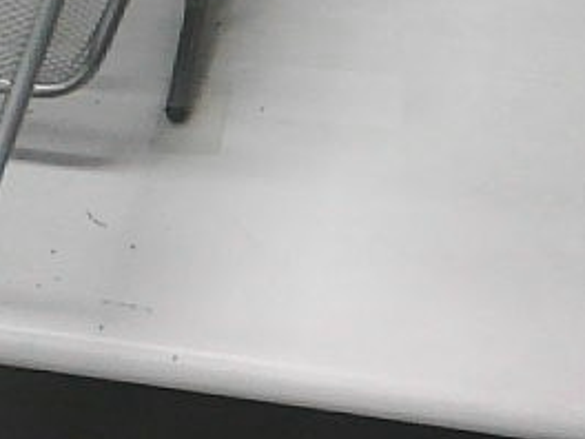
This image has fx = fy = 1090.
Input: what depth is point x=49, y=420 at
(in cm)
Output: about 114.1 cm
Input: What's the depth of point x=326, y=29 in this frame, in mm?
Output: about 500 mm
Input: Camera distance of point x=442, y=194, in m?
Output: about 0.452 m
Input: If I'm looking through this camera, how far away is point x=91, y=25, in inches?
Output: about 17.3 in
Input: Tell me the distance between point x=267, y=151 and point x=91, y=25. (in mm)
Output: about 89 mm
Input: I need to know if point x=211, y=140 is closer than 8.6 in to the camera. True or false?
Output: false
